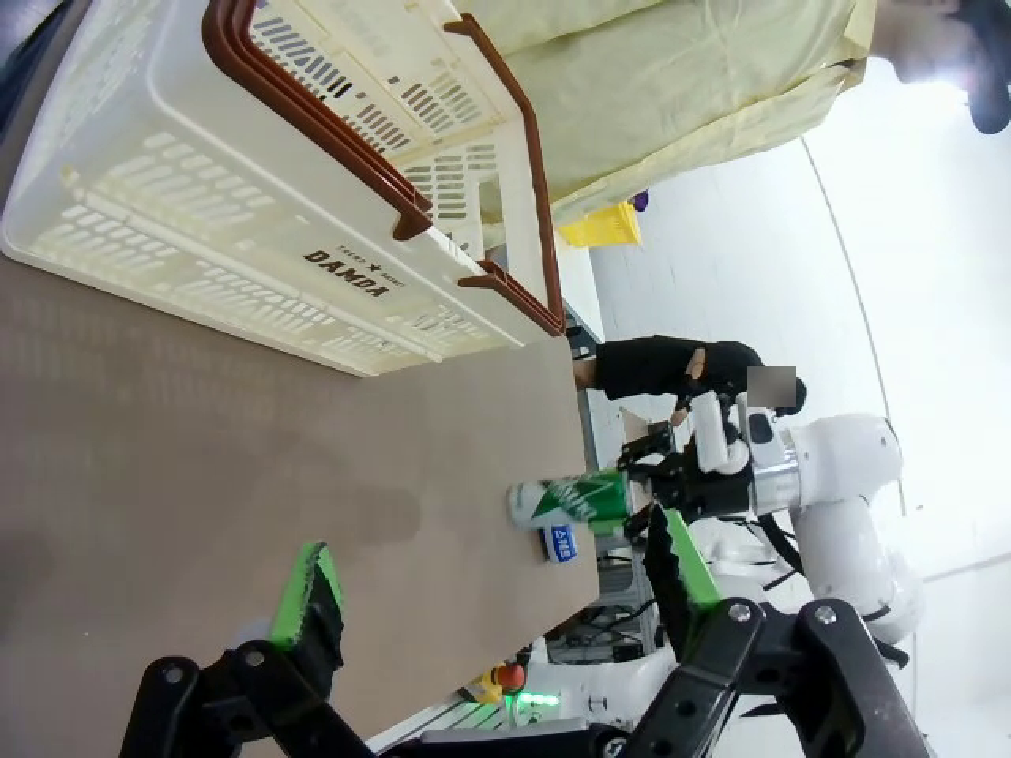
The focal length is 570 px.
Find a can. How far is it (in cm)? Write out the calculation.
Pixel: (585, 498)
Edges: (564, 479), (571, 523)
Span in the image = √((571 - 564)² + (523 - 479)²) = 45 px
True span ≈ 4.9 cm
Depth = focal length × true span / span in the image = 570 × 4.9 / 45 = 62.1 cm
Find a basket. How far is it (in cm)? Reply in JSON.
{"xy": [233, 161], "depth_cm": 21.1}
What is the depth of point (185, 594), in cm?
31.5
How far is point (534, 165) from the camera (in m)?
0.517
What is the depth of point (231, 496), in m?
0.372
